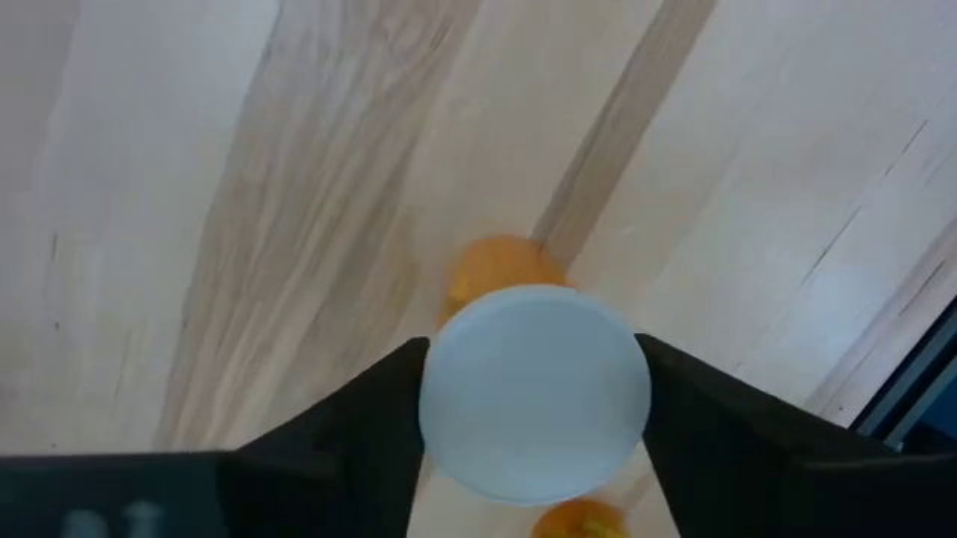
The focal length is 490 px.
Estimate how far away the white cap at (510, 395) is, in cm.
9.2
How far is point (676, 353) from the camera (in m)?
0.092
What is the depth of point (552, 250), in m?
0.148
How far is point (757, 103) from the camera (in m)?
0.140
